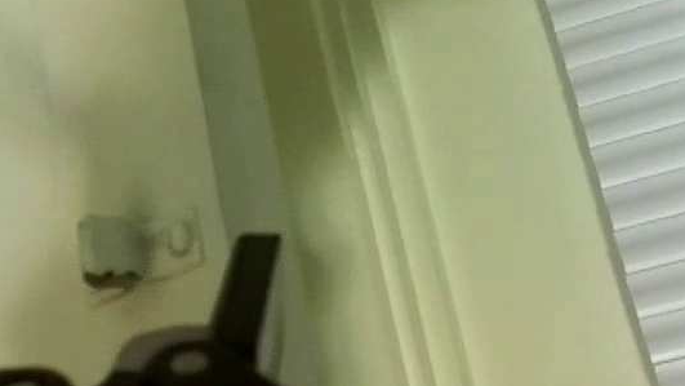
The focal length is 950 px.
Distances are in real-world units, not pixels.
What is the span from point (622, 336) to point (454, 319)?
0.255ft

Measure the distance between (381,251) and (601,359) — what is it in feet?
0.390

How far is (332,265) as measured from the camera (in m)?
0.404

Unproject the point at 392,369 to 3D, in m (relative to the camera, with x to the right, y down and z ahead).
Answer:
(0.021, 0.073, 0.392)

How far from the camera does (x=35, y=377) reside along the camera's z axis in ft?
0.363

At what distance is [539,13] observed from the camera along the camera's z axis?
48.4 centimetres

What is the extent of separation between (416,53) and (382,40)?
0.020 meters

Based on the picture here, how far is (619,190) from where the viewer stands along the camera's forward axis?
45.2cm

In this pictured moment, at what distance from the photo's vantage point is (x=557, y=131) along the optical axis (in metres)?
0.468

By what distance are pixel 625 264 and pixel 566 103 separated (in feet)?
0.278

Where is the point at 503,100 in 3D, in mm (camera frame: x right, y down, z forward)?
(82, -47, 476)

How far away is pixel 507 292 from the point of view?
45.3 centimetres

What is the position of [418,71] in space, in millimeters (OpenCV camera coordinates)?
(39, -63, 487)

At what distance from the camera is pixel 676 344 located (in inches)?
16.97

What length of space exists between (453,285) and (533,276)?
1.51 inches

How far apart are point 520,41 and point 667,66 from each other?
73 mm

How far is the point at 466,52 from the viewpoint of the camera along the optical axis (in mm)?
486

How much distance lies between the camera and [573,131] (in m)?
0.466
